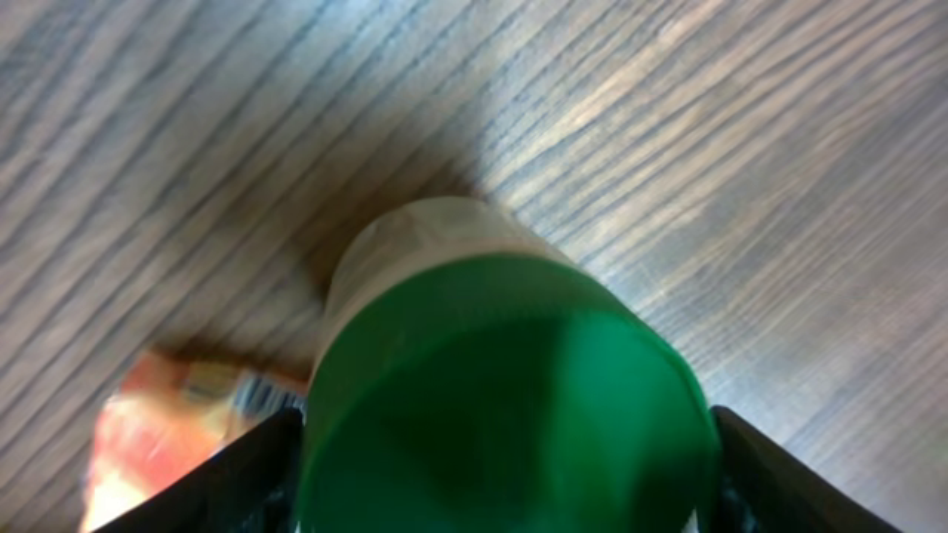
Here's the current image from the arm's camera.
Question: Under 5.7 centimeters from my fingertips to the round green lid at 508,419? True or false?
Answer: true

